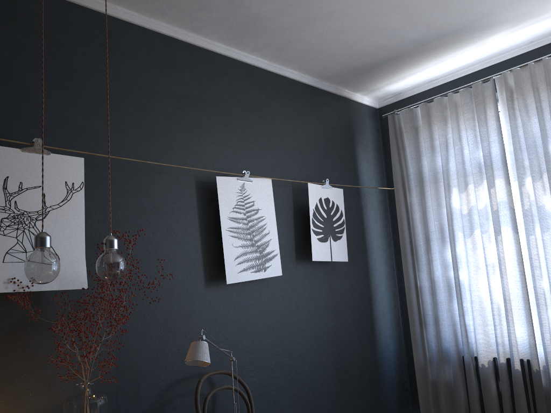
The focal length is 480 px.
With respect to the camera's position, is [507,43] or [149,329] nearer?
[149,329]

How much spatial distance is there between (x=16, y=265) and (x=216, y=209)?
1.22 metres

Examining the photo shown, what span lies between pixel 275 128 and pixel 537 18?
74.7 inches

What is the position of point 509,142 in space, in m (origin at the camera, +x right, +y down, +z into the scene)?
(1.68, -0.52, 3.42)

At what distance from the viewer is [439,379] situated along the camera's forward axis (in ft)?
12.1

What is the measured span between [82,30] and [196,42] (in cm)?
74

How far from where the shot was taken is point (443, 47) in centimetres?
348

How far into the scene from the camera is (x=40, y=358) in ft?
7.13

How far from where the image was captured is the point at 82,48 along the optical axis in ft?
8.38

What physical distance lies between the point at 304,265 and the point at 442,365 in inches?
54.5

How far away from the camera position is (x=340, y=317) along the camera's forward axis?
11.9ft

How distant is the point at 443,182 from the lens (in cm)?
382

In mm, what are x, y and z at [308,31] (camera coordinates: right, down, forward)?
(217, -1198, 3128)

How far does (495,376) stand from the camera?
3.44 m

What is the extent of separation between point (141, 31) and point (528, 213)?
2778mm

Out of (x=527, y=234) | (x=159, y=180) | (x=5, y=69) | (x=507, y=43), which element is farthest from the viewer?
(x=507, y=43)

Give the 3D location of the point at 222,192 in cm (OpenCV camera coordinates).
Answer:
(-33, -13, 293)

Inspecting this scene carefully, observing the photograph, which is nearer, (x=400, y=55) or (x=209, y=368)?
(x=209, y=368)

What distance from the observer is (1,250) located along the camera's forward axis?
2.05 meters

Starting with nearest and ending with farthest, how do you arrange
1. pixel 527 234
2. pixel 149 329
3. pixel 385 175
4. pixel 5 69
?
pixel 5 69 → pixel 149 329 → pixel 527 234 → pixel 385 175

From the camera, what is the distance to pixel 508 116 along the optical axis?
11.1 feet

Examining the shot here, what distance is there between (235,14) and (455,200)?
216 centimetres

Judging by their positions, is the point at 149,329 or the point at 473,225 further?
the point at 473,225
